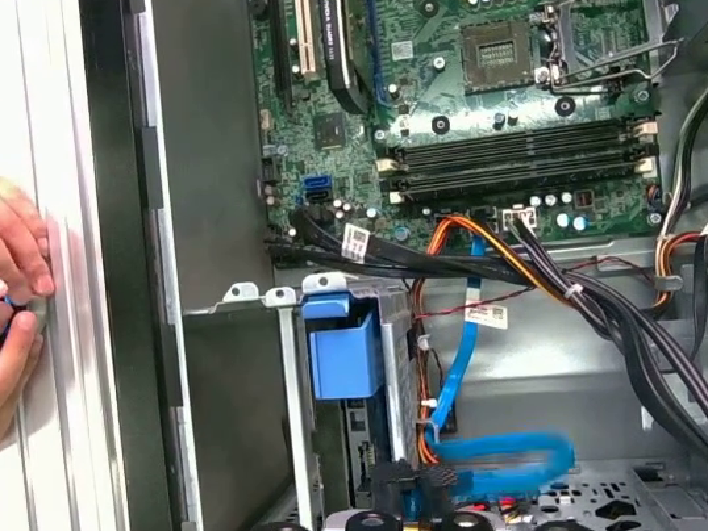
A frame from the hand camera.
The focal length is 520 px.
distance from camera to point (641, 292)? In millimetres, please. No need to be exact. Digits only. 308
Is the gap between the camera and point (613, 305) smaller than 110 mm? no
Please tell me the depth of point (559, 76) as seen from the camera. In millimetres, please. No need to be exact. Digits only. 309
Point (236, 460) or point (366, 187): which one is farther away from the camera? point (366, 187)
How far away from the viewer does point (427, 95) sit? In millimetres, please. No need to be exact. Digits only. 334
